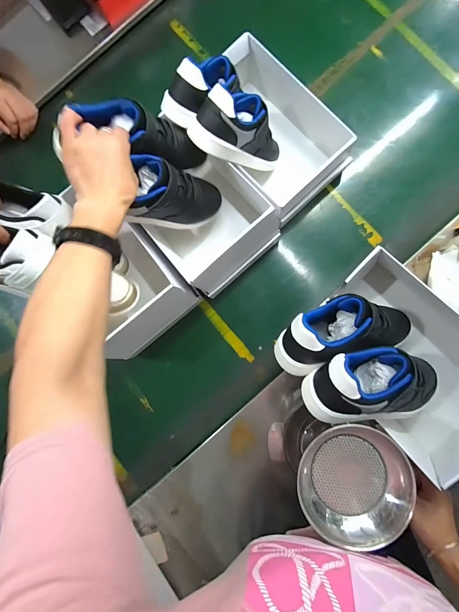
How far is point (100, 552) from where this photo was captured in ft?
0.643

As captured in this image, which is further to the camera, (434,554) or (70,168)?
(434,554)

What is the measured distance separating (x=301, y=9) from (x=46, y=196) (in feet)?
2.356

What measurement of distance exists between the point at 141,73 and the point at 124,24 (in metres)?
0.090

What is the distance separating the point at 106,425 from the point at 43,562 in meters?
0.102

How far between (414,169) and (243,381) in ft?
1.897

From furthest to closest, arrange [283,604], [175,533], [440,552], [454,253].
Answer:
[175,533] → [454,253] → [440,552] → [283,604]

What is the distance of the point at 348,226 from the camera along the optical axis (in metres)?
0.577

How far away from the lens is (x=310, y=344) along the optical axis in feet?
1.170

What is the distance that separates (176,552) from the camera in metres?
0.567

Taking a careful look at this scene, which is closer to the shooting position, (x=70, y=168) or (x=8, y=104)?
(x=70, y=168)

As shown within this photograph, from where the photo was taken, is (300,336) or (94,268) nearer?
(94,268)

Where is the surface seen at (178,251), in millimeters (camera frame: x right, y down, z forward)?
(-99, -111, 584)

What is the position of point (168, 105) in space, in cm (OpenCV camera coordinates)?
(-9.5, -32.2, 46.3)

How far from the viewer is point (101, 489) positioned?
0.720ft

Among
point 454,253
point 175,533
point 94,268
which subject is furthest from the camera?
point 175,533

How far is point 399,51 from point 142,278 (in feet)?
2.371

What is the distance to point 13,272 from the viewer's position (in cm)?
38.9

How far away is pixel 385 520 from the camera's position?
0.329 meters

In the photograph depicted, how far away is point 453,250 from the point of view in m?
0.483

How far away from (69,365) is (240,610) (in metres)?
0.226

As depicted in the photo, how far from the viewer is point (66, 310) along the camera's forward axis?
281mm

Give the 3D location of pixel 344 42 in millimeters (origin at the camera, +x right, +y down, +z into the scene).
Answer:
(265, -607, 630)
